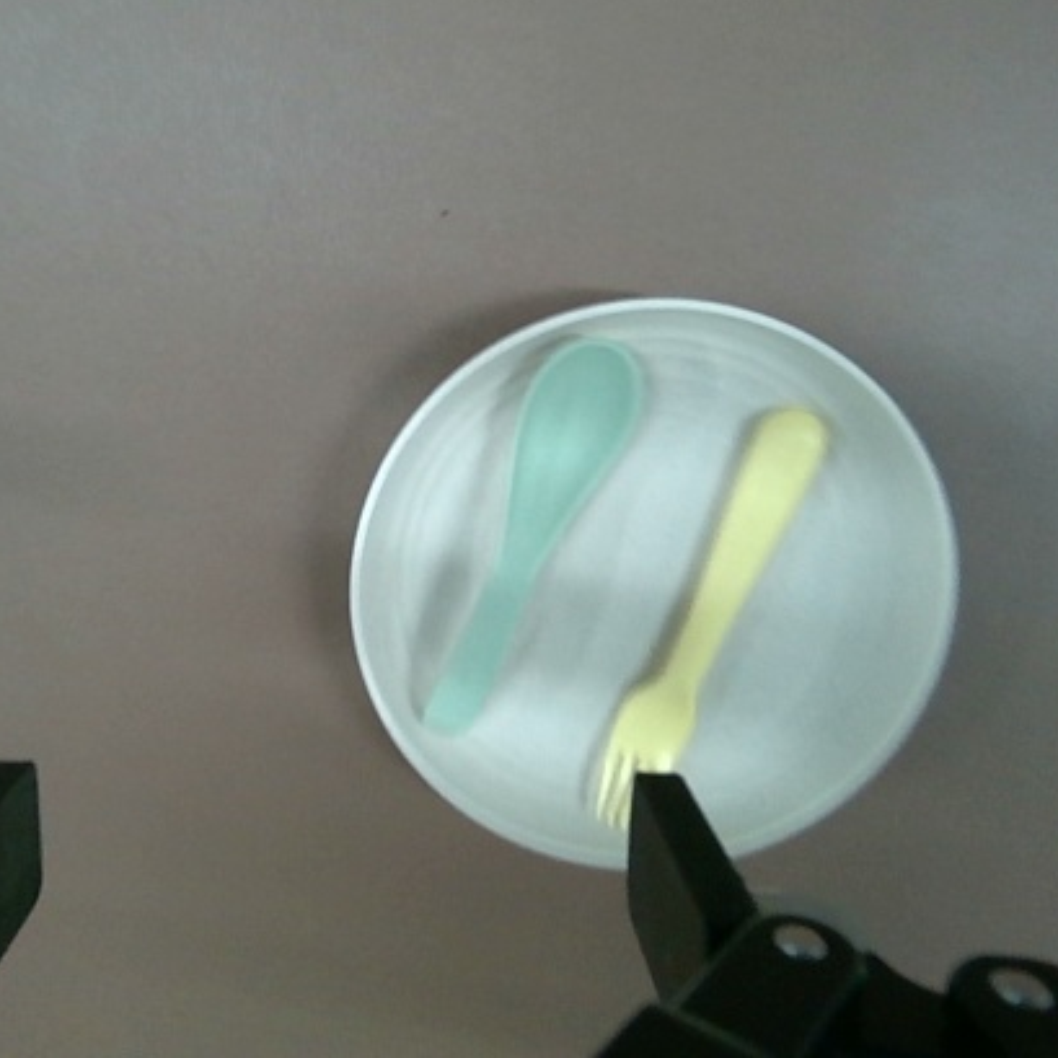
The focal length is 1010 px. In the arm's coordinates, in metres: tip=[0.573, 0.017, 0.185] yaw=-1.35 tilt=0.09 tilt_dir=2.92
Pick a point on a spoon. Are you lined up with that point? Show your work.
Spoon: at (583, 404)
Spot straight below the gripper: (389, 537)
Gap right in the image ~ 0.065 m
Gap up in the image ~ 0.046 m
Image right, in the arm's axes = (cos(yaw), sin(yaw)) = (cos(-1.35), sin(-1.35)) = (0.219, -0.976)
Image up, in the arm's axes = (-sin(yaw), cos(yaw)) = (0.976, 0.219)
Move = gap right * image right + gap up * image up = 0.065 * (0.219, -0.976) + 0.046 * (0.976, 0.219) = (0.059, -0.053) m
Goal = tip + move = (0.573, 0.017) + (0.059, -0.053) = (0.632, -0.036) m
Distance to move = sqrt(0.059**2 + (-0.053)**2) = 0.079 m
Lined up (within 0.02 m)? 0.079 >= 0.02, so no
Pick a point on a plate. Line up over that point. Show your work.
Plate: at (818, 684)
Spot straight below the gripper: (389, 537)
Gap right in the image ~ 0.151 m
Gap up in the image ~ -0.057 m
Image right, in the arm's axes = (cos(yaw), sin(yaw)) = (cos(-1.35), sin(-1.35)) = (0.219, -0.976)
Image up, in the arm's axes = (-sin(yaw), cos(yaw)) = (0.976, 0.219)
Move = gap right * image right + gap up * image up = 0.151 * (0.219, -0.976) + (-0.057) * (0.976, 0.219) = (-0.023, -0.160) m
Goal = tip + move = (0.573, 0.017) + (-0.023, -0.160) = (0.550, -0.143) m
Distance to move = sqrt((-0.023)**2 + (-0.160)**2) = 0.162 m
Already lined up (within 0.02 m)? 0.162 >= 0.02, so no
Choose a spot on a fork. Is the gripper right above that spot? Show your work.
Fork: at (653, 728)
Spot straight below the gripper: (389, 537)
Gap right in the image ~ 0.092 m
Gap up in the image ~ -0.074 m
Image right, in the arm's axes = (cos(yaw), sin(yaw)) = (cos(-1.35), sin(-1.35)) = (0.219, -0.976)
Image up, in the arm's axes = (-sin(yaw), cos(yaw)) = (0.976, 0.219)
Move = gap right * image right + gap up * image up = 0.092 * (0.219, -0.976) + (-0.074) * (0.976, 0.219) = (-0.052, -0.106) m
Goal = tip + move = (0.573, 0.017) + (-0.052, -0.106) = (0.521, -0.089) m
Distance to move = sqrt((-0.052)**2 + (-0.106)**2) = 0.118 m
Lined up (within 0.02 m)? 0.118 >= 0.02, so no
